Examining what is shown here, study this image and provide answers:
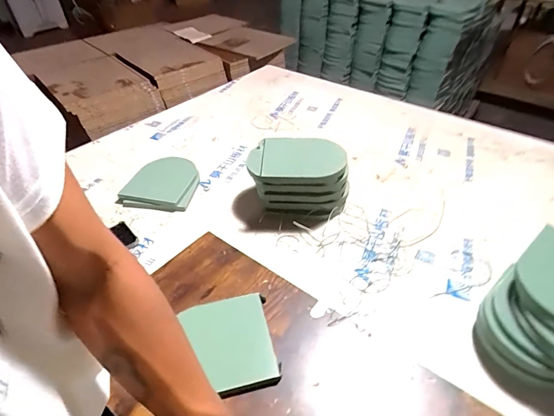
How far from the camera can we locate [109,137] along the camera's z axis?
3.353ft

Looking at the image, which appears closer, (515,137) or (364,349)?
(364,349)

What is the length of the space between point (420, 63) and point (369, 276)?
4.279ft

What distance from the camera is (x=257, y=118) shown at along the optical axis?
3.586 ft

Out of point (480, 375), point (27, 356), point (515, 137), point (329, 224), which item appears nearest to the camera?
point (27, 356)

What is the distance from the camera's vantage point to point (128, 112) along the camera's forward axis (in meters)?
1.463

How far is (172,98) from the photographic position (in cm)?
157.9

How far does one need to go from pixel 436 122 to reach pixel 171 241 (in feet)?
2.589

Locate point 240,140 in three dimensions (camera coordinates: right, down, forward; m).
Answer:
(-0.106, -0.198, 1.027)

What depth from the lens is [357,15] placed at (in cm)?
159.1

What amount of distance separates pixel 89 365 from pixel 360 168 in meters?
0.718

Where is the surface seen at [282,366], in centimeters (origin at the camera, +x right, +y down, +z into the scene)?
(0.8, 23.6, 52.3)

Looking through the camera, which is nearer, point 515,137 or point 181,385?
point 181,385

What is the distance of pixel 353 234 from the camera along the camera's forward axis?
72.0 cm

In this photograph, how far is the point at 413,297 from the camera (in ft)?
1.987

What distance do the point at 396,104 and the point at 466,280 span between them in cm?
67.6

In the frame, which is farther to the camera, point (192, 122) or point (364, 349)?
point (192, 122)

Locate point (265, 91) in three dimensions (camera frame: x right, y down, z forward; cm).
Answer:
(-3.8, -39.9, 120.3)

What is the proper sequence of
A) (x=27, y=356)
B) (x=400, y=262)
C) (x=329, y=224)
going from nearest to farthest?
(x=27, y=356), (x=400, y=262), (x=329, y=224)

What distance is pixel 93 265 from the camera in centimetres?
29.5

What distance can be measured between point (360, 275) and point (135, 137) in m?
0.760

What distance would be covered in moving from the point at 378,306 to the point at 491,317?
6.43 inches

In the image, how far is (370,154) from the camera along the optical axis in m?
0.934
